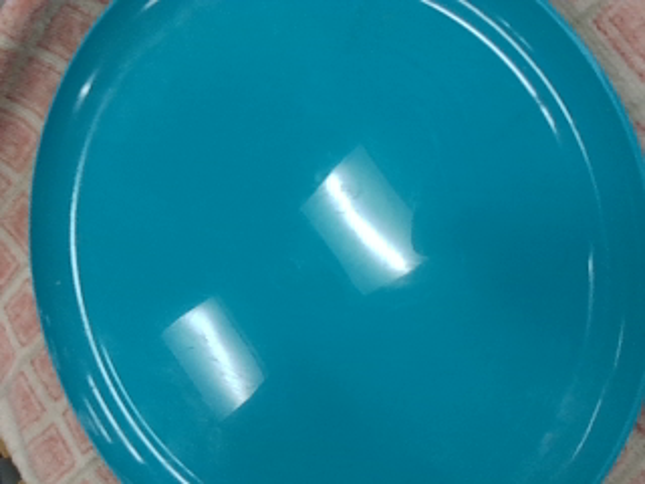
Relative to the camera, point column 186, row 275 sits at a depth of 17.9 centimetres.
Measured from the camera, point column 375, row 428 is 15.8 centimetres away.
The camera is separated from point column 400, row 275 by 15.1 centimetres.
Point column 89, row 418 is at a depth of 19.6 centimetres.
